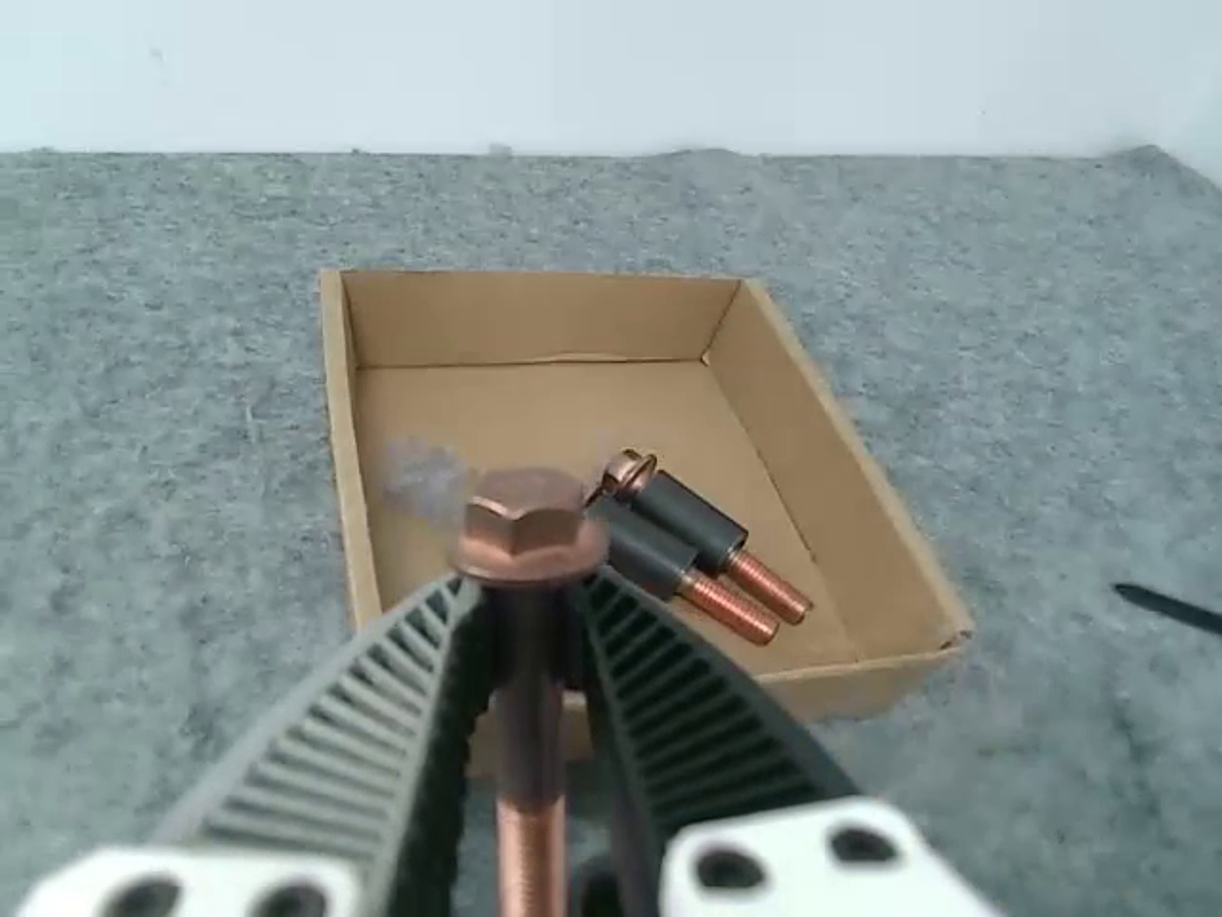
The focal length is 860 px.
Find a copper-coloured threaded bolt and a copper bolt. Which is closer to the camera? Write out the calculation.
Copper-coloured threaded bolt: at (732, 610), depth ≈ 23.0 cm
Copper bolt: at (527, 539), depth ≈ 10.9 cm
Comparison: 10.9 < 23.0
Closer: copper bolt
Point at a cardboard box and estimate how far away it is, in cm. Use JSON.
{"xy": [558, 371], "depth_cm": 28.6}
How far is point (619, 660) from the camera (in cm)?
9.8
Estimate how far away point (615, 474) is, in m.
0.249
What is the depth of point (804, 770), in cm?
8.0
